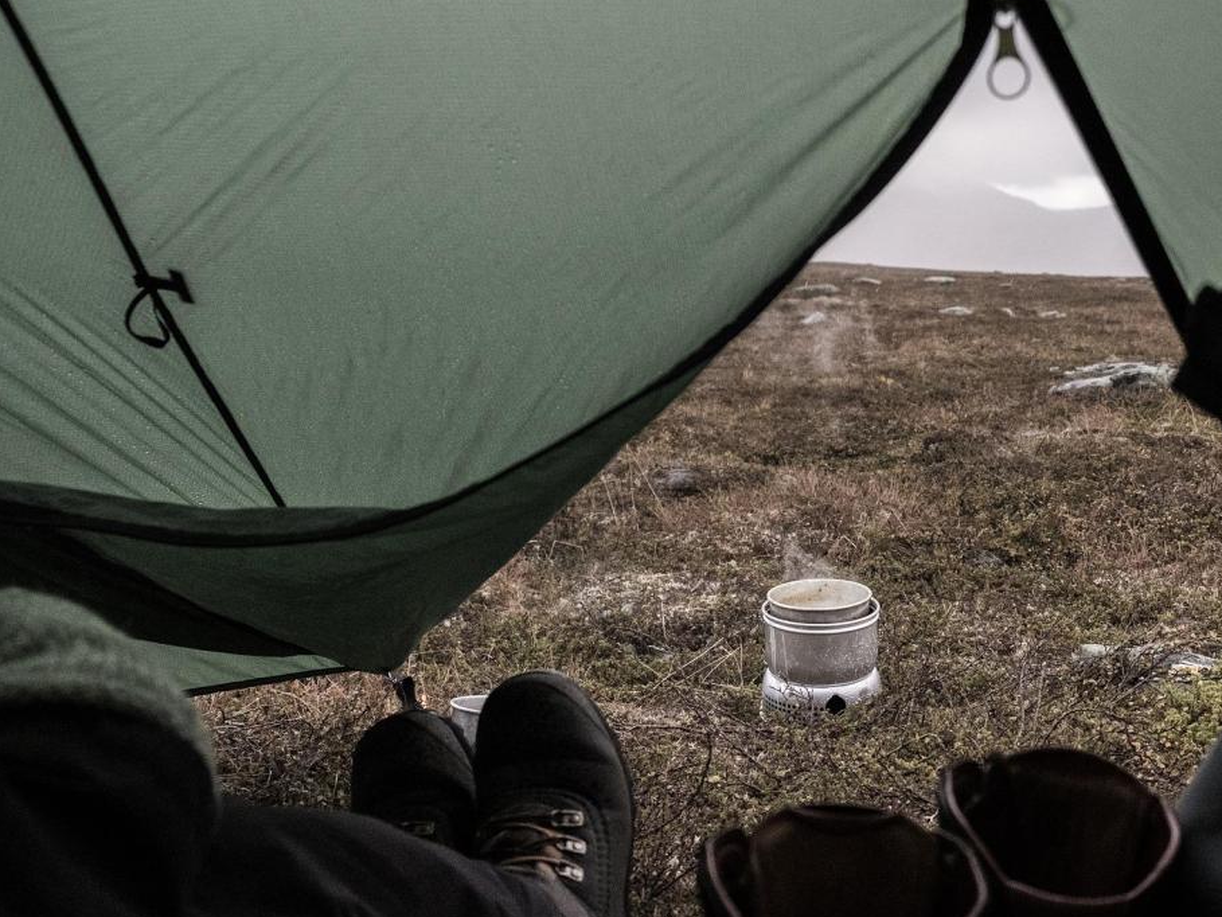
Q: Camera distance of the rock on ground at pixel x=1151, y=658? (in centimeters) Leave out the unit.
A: 321.3
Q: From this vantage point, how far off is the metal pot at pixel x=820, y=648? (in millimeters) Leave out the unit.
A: 2996
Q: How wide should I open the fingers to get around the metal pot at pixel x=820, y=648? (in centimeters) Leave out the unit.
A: 20.1
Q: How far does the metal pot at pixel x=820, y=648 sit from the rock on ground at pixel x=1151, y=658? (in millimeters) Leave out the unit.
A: 685
